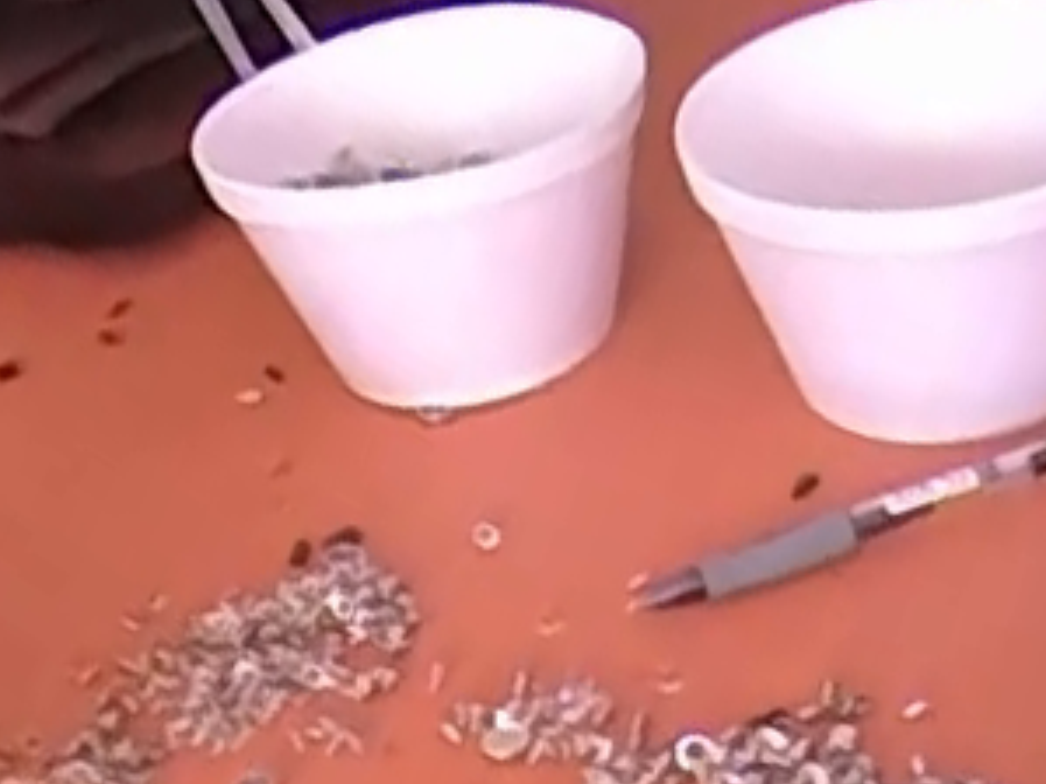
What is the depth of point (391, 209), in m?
0.54
